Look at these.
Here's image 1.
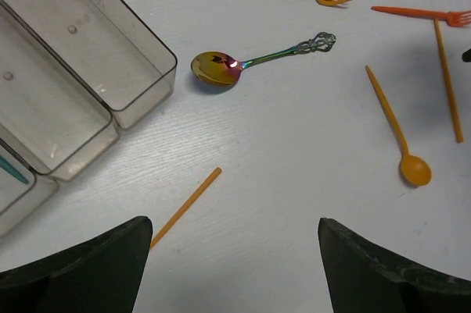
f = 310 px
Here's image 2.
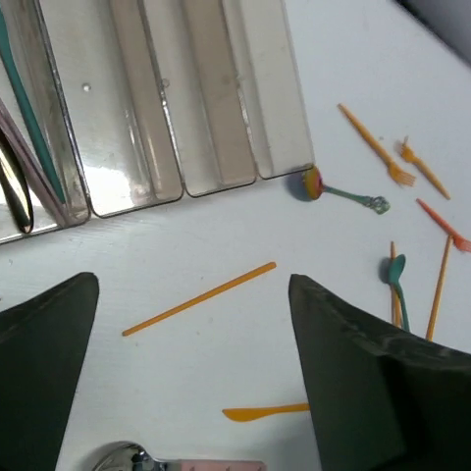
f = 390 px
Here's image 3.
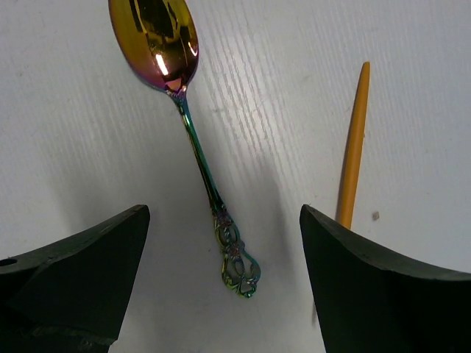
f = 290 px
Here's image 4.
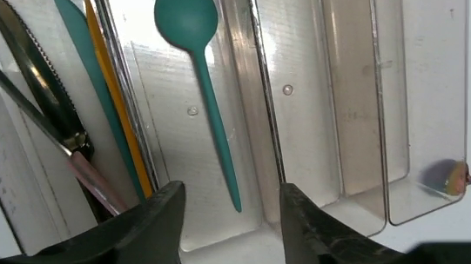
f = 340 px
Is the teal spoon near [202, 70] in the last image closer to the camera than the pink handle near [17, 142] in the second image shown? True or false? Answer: true
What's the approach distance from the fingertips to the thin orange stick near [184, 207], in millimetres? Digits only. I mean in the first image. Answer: 113
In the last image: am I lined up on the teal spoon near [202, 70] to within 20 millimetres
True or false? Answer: false
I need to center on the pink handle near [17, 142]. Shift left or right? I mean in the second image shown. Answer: left
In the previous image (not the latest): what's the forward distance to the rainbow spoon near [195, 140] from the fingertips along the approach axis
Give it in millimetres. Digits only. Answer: 49
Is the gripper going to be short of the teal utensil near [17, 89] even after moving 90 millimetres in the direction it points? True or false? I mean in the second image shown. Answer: true
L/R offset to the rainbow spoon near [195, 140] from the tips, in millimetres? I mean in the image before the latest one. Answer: left by 19
